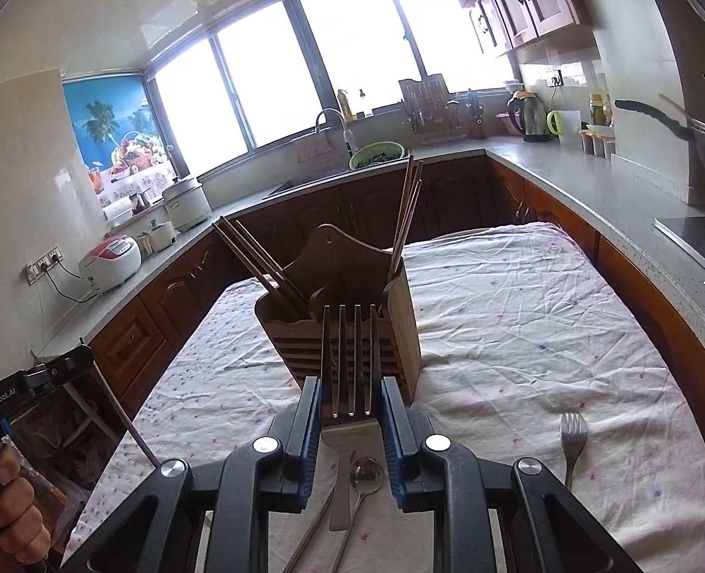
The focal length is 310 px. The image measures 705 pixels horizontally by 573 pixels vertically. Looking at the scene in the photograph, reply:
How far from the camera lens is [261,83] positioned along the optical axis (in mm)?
1841

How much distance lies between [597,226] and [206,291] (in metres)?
1.56

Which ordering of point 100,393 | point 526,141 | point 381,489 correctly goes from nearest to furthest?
point 381,489 → point 100,393 → point 526,141

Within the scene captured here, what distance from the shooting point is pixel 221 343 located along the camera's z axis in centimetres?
53.7

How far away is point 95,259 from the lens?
3.338 ft

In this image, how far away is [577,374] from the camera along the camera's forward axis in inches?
10.28

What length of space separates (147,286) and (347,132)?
4.440 ft

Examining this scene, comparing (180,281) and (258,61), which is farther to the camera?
(258,61)

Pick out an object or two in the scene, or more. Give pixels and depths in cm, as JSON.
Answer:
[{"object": "rice cooker", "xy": [109, 264], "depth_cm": 105.2}, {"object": "smaller fork", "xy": [573, 437], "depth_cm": 19.7}, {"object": "spoon", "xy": [366, 470], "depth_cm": 24.2}, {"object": "table", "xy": [516, 323], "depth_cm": 36.1}, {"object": "wooden utensil holder", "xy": [401, 329], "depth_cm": 28.2}, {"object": "metal chopstick", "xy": [301, 549], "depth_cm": 19.5}]

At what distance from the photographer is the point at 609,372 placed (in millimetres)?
241

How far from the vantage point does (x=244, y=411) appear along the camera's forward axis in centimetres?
37.0

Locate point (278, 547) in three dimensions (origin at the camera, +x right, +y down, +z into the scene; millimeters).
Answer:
(-67, 234, 200)

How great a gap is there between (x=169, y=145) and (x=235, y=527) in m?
2.79

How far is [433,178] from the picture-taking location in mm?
1330

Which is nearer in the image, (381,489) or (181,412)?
(381,489)

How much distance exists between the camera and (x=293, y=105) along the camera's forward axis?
6.279 ft

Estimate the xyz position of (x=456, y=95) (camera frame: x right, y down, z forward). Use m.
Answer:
(0.594, -1.096, 1.456)

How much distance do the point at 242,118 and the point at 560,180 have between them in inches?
84.24
